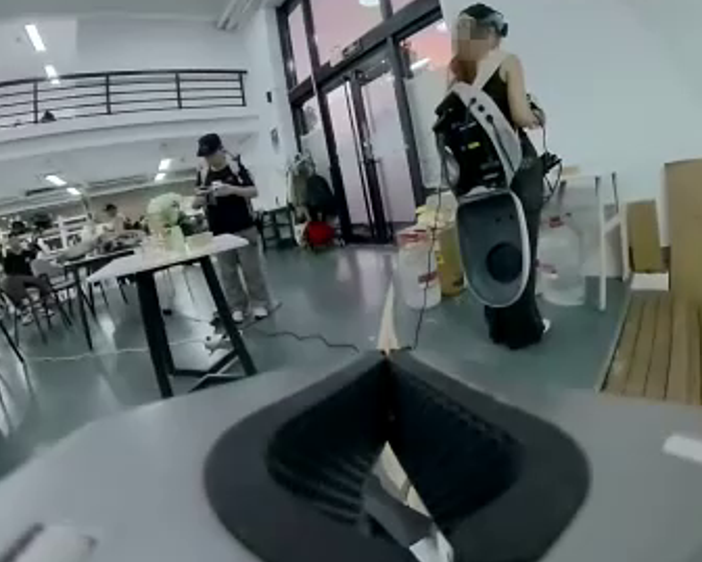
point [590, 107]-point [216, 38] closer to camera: Point [590, 107].
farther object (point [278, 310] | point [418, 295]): Point [278, 310].
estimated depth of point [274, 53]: 4.57 m.
